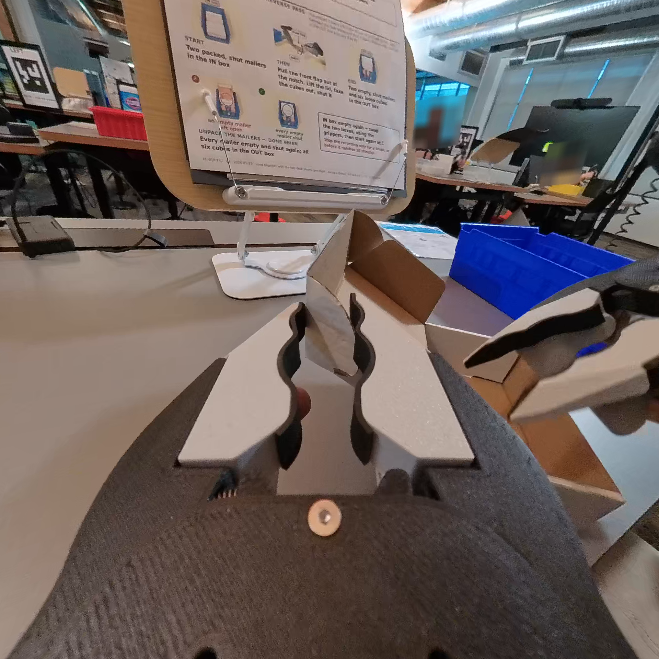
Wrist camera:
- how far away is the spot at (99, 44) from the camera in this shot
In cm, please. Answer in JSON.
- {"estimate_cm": 290.0}
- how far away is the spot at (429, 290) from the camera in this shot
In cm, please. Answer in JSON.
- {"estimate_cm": 26.8}
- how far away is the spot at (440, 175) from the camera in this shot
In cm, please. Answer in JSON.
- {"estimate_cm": 239.1}
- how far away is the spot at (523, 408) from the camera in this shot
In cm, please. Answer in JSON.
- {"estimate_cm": 16.1}
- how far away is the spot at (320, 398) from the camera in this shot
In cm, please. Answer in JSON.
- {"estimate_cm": 26.0}
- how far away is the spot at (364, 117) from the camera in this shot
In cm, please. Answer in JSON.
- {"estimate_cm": 35.0}
